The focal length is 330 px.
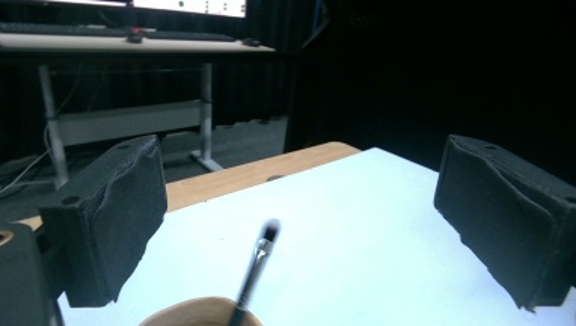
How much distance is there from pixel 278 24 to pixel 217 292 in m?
2.28

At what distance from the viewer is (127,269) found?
7.7 cm

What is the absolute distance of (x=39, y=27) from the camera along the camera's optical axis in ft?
3.73

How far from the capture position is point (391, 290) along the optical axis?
32.2 cm

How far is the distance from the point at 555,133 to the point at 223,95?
1902 millimetres

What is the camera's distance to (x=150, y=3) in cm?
125.5

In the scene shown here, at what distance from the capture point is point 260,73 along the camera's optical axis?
7.962 ft

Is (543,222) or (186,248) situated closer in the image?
(543,222)

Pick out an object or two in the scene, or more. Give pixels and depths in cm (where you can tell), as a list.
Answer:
- brush (254, 273)
- pot (198, 325): 19.2 cm

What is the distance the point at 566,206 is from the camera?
6.4cm

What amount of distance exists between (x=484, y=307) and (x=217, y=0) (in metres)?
1.47

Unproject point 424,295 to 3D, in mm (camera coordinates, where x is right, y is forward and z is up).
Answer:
(133, 323, -129)

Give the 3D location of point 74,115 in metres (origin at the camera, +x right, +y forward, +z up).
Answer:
(-0.977, 1.458, 0.218)

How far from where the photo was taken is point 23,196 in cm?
145.4

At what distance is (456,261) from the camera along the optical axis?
377mm

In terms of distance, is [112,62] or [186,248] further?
[112,62]

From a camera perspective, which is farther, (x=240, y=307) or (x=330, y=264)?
(x=330, y=264)

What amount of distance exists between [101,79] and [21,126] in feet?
1.49
